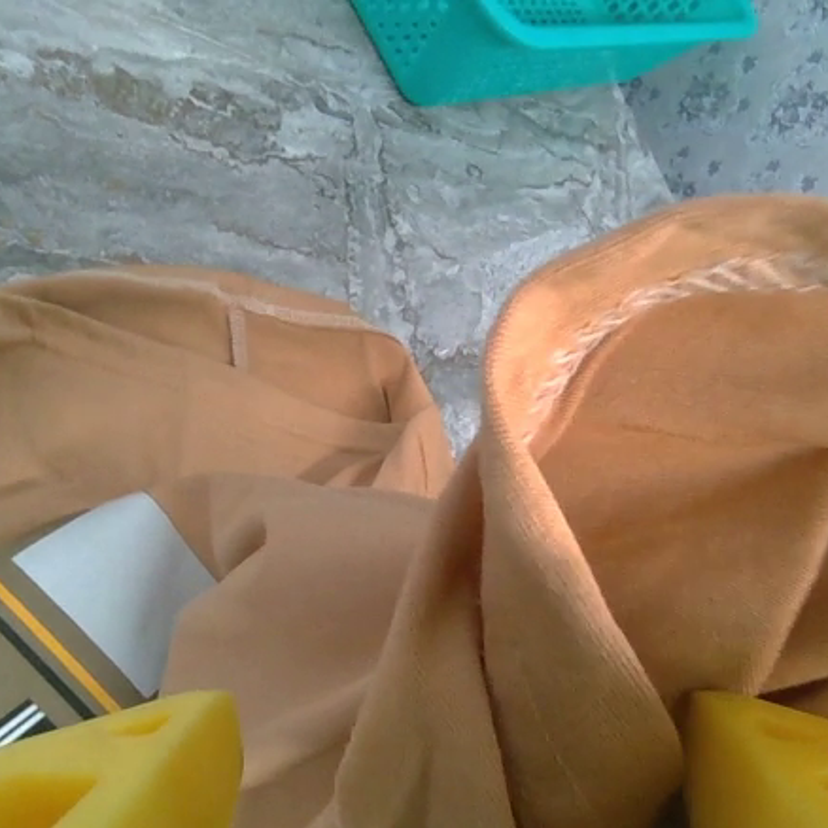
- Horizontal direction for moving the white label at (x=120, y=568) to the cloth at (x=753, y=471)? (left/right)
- right
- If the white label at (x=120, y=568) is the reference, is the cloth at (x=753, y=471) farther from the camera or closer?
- closer
